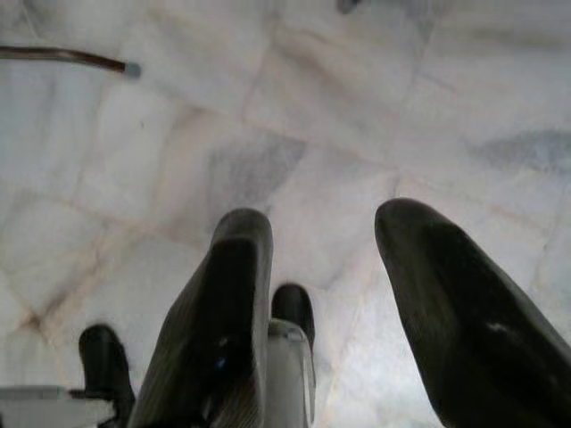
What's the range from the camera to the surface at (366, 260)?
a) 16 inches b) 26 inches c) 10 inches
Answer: b) 26 inches
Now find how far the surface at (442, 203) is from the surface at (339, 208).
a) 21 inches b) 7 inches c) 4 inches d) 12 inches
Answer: b) 7 inches
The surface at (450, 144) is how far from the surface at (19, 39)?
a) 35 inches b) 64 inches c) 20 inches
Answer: a) 35 inches
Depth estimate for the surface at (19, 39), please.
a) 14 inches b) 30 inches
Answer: b) 30 inches
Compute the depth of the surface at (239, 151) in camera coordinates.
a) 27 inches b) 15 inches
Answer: a) 27 inches
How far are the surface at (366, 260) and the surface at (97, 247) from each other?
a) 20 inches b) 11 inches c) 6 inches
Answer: a) 20 inches
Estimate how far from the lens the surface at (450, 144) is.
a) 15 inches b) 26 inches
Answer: b) 26 inches
